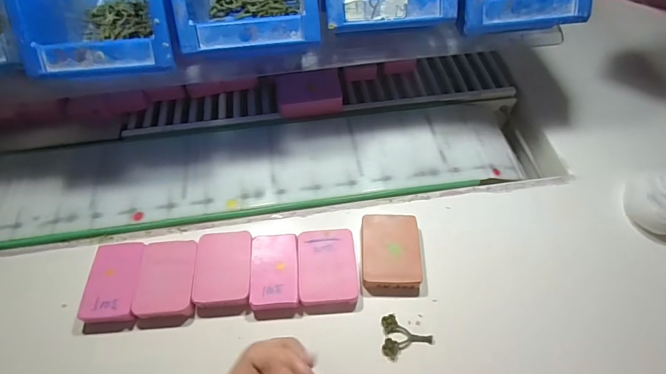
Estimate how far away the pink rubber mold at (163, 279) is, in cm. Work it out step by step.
Endpoints: (163, 241), (163, 317)
Real size ≈ 7.1 cm
Size in pixels = 317 - 241 = 76 px
Focal length ≈ 390 px
Depth = focal length · real size / size in pixels = 390 · 7.1 / 76 = 36.4 cm
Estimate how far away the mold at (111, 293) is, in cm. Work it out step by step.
Endpoints: (116, 244), (104, 332)
Real size ≈ 8.3 cm
Size in pixels = √((116 - 104)² + (332 - 244)²) = 89 px
Depth = focal length · real size / size in pixels = 390 · 8.3 / 89 = 36.4 cm
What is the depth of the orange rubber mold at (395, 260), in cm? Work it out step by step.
Endpoints: (392, 215), (392, 296)
Real size ≈ 7.8 cm
Size in pixels = 296 - 215 = 81 px
Depth = focal length · real size / size in pixels = 390 · 7.8 / 81 = 37.6 cm
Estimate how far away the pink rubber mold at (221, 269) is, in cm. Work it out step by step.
Endpoints: (221, 232), (221, 307)
Real size ≈ 7.0 cm
Size in pixels = 307 - 232 = 75 px
Depth = focal length · real size / size in pixels = 390 · 7.0 / 75 = 36.4 cm
